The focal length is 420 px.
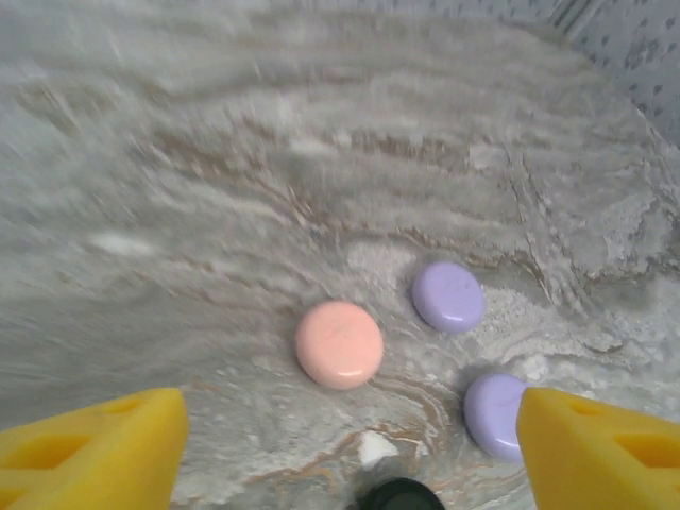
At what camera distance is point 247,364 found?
223mm

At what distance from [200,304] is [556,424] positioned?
0.196m

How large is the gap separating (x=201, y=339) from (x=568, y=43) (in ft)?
2.275

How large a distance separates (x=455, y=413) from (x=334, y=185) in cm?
17.7

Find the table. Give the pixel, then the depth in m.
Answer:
(213,191), 0.275 m

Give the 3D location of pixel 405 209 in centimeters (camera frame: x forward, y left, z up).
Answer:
(32.4, -4.7, 3.6)

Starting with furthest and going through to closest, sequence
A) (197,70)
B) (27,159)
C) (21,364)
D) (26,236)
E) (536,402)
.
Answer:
1. (197,70)
2. (27,159)
3. (26,236)
4. (21,364)
5. (536,402)

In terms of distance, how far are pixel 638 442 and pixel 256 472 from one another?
17.3 cm

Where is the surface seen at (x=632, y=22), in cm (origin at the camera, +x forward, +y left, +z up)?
(62.2, -43.4, 35.1)

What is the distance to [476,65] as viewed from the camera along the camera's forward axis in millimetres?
493

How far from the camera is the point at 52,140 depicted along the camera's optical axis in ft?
0.842

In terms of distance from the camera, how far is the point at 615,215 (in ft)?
1.368

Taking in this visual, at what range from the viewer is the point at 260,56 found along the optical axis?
0.369 metres

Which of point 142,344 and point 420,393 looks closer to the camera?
point 142,344

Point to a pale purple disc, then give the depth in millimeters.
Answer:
[448, 295], 268 millimeters

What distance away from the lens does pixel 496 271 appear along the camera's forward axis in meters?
0.320

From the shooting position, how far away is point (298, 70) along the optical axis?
1.233 feet

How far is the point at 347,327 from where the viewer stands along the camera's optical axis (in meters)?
0.231

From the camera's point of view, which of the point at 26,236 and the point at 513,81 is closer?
the point at 26,236

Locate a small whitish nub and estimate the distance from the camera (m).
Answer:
(374, 446), 0.221 m

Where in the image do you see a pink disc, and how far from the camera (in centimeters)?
(340, 343), 22.4 centimeters
